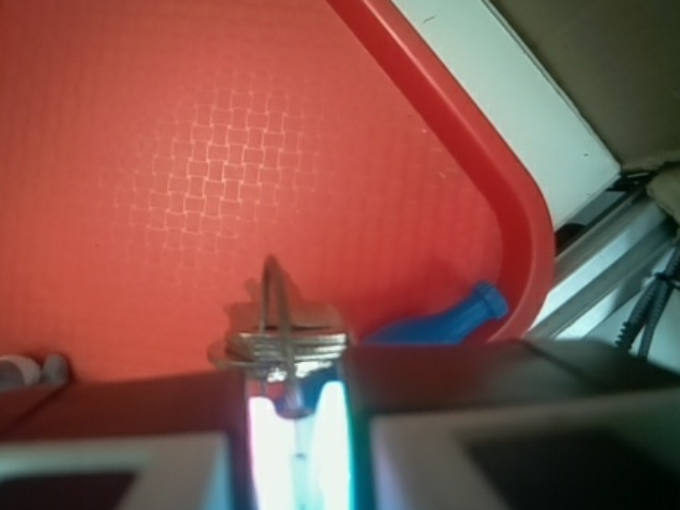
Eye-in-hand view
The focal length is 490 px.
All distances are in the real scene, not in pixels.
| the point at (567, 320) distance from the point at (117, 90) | 23 cm |
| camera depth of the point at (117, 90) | 21 cm |
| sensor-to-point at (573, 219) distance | 24 cm |
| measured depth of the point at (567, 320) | 22 cm |
